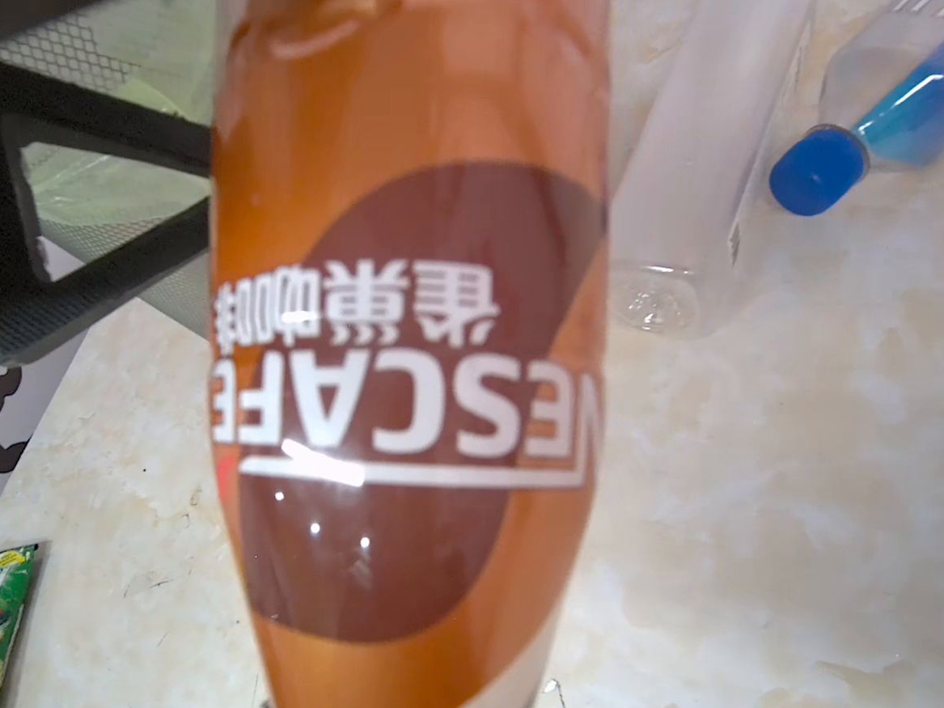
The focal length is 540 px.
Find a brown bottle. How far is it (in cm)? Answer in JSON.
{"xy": [408, 145], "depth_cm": 5.5}
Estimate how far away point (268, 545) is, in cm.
6.1
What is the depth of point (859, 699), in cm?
19.9
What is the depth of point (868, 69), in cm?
24.5
